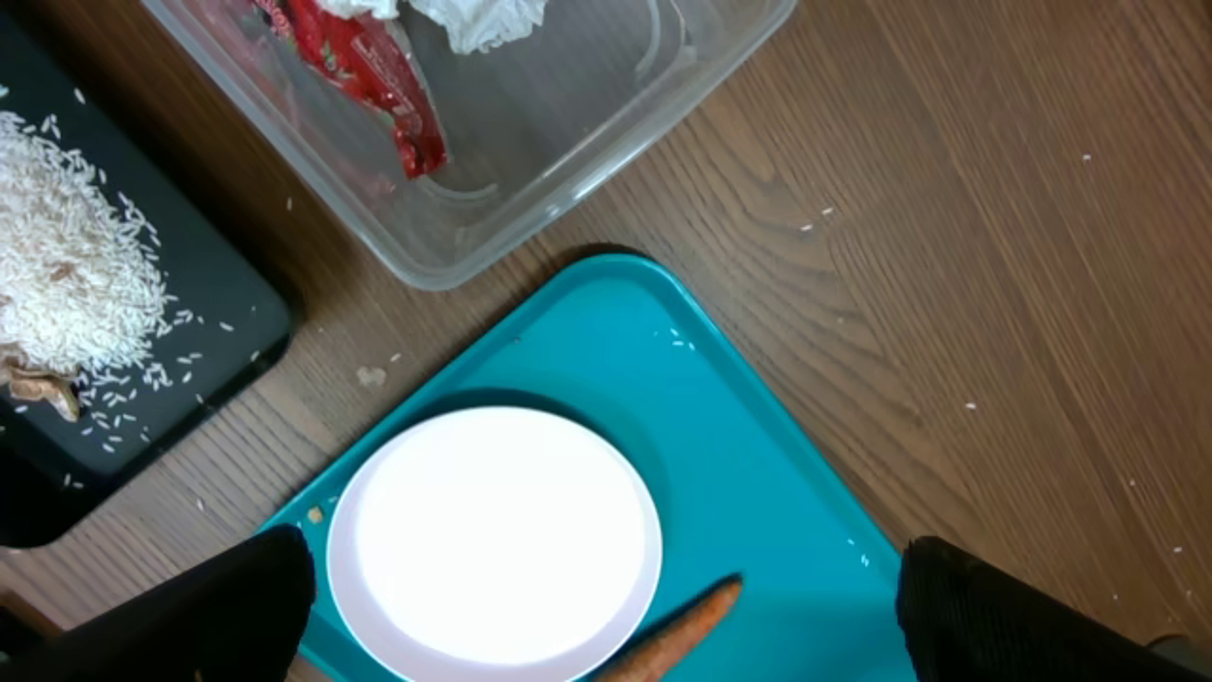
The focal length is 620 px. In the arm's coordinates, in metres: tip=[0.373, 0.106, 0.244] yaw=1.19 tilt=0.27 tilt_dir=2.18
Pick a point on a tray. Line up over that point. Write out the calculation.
Tray: pixel (608, 353)
Where the gripper would land: (538, 304)
Error right in the picture ~ 0.040 m
Error up in the picture ~ -0.030 m
Picture right, in the arm's axes = (cos(yaw), sin(yaw)) = (cos(1.19), sin(1.19)) = (0.372, 0.928)
Picture up, in the arm's axes = (-sin(yaw), cos(yaw)) = (-0.928, 0.372)
Move = error right * picture right + error up * picture up = 0.040 * (0.372, 0.928) + (-0.030) * (-0.928, 0.372) = (0.043, 0.026) m
Goal = tip + move = (0.373, 0.106) + (0.043, 0.026) = (0.416, 0.132) m
Length of the move = sqrt(0.043**2 + 0.026**2) = 0.050 m
Already lined up (within 0.02 m)? 0.050 >= 0.02, so no
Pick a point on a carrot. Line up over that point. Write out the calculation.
Carrot: pixel (667, 646)
Where the gripper would land: (538, 304)
Error right in the picture ~ 0.076 m
Error up in the picture ~ -0.214 m
Picture right, in the arm's axes = (cos(yaw), sin(yaw)) = (cos(1.19), sin(1.19)) = (0.372, 0.928)
Picture up, in the arm's axes = (-sin(yaw), cos(yaw)) = (-0.928, 0.372)
Move = error right * picture right + error up * picture up = 0.076 * (0.372, 0.928) + (-0.214) * (-0.928, 0.372) = (0.227, -0.009) m
Goal = tip + move = (0.373, 0.106) + (0.227, -0.009) = (0.600, 0.097) m
Length of the move = sqrt(0.227**2 + (-0.009)**2) = 0.227 m
Already lined up (within 0.02 m)? 0.227 >= 0.02, so no
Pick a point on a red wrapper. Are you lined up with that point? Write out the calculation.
Red wrapper: pixel (355, 48)
Where the gripper would land: (538, 304)
Error right in the picture ~ -0.078 m
Error up in the picture ~ 0.117 m
Picture right, in the arm's axes = (cos(yaw), sin(yaw)) = (cos(1.19), sin(1.19)) = (0.372, 0.928)
Picture up, in the arm's axes = (-sin(yaw), cos(yaw)) = (-0.928, 0.372)
Move = error right * picture right + error up * picture up = -0.078 * (0.372, 0.928) + 0.117 * (-0.928, 0.372) = (-0.138, -0.029) m
Goal = tip + move = (0.373, 0.106) + (-0.138, -0.029) = (0.235, 0.077) m
Length of the move = sqrt((-0.138)**2 + (-0.029)**2) = 0.141 m
Lined up (within 0.02 m)? 0.141 >= 0.02, so no
